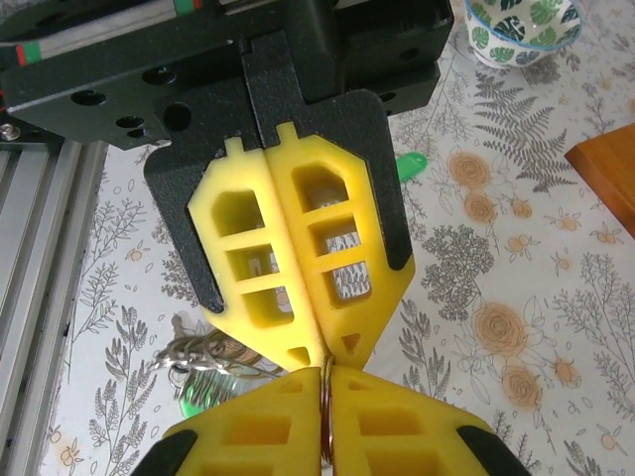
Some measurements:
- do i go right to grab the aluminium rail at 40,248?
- no
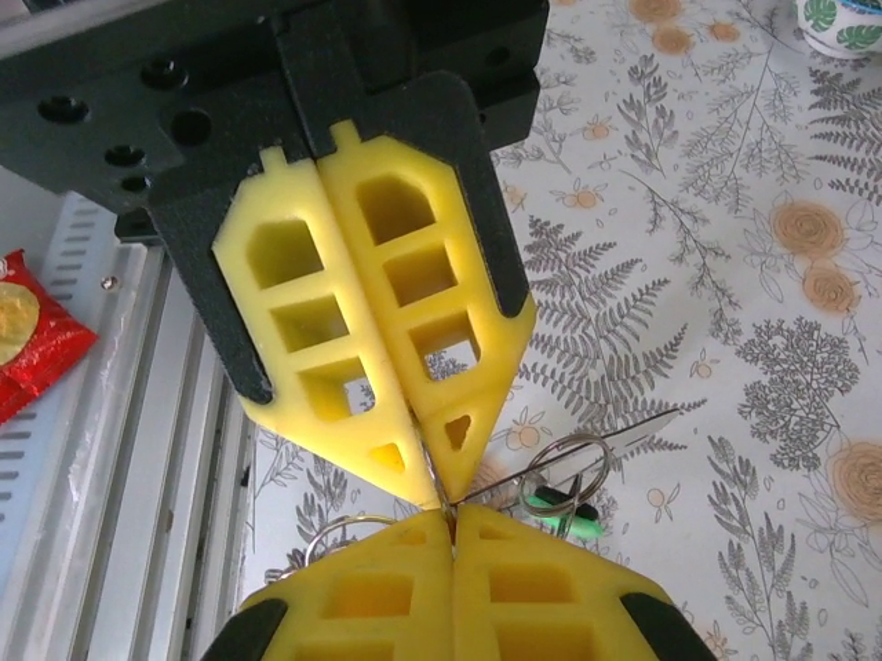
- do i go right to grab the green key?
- yes
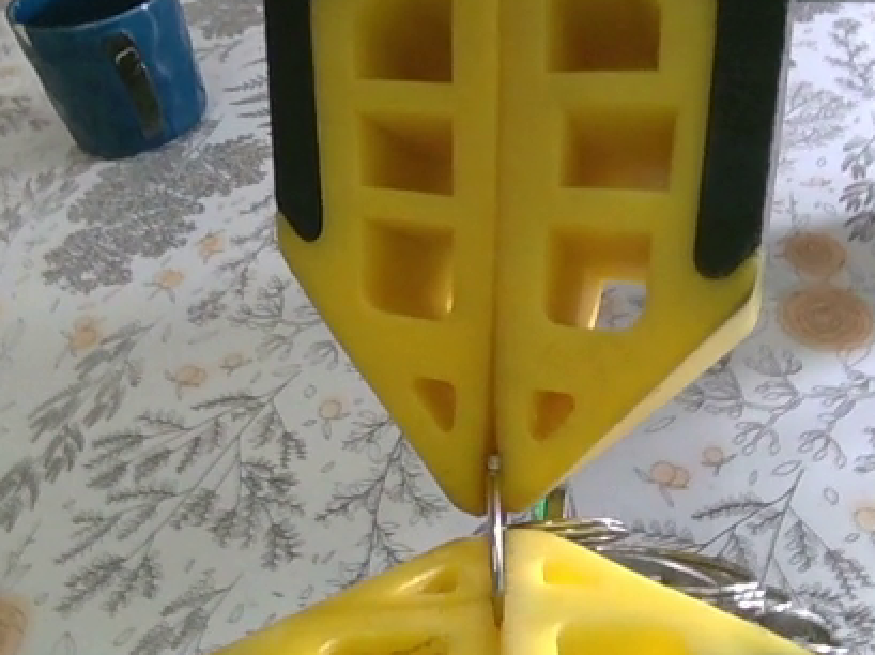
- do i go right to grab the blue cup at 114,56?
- no
